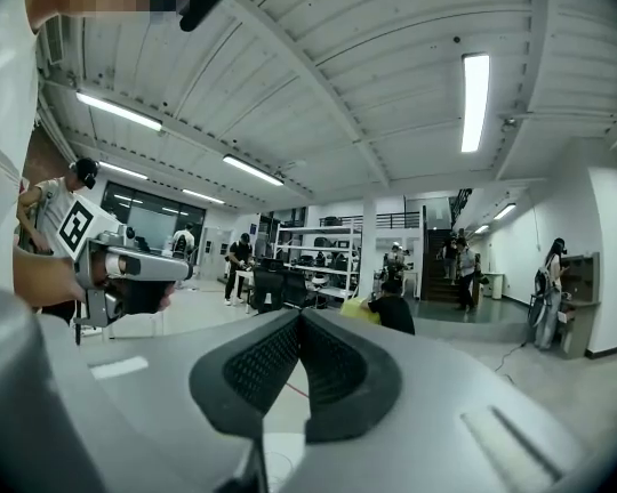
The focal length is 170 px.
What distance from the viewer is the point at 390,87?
4.064 ft

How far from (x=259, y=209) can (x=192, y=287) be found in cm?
305.7

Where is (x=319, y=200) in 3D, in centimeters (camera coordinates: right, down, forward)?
(27.0, -113.5, 413.3)

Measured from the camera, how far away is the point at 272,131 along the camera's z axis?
7.026 feet

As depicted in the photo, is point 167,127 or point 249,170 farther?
point 249,170

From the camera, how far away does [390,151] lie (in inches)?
90.63

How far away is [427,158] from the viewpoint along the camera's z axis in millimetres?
2267

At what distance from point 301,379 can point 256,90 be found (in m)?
3.114

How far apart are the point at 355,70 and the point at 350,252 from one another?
2641 millimetres

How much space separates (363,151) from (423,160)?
1.135m

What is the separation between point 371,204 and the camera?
11.468 feet

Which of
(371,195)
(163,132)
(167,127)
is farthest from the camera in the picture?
(371,195)

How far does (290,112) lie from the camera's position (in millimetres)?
1761

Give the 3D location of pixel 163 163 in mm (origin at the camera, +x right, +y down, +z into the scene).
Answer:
(-3441, -1889, 3061)

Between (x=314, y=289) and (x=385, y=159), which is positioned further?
(x=314, y=289)

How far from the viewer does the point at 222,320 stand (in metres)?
2.709

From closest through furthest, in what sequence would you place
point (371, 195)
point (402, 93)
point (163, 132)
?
point (402, 93)
point (163, 132)
point (371, 195)

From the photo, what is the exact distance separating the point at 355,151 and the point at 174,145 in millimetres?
3335

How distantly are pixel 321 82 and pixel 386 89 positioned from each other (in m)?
0.707

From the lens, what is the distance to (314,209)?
597.7 centimetres

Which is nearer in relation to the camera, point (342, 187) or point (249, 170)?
point (249, 170)

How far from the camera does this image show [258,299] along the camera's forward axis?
252.3cm

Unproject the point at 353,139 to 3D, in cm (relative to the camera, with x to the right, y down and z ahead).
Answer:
(59.0, -135.4, 192.8)
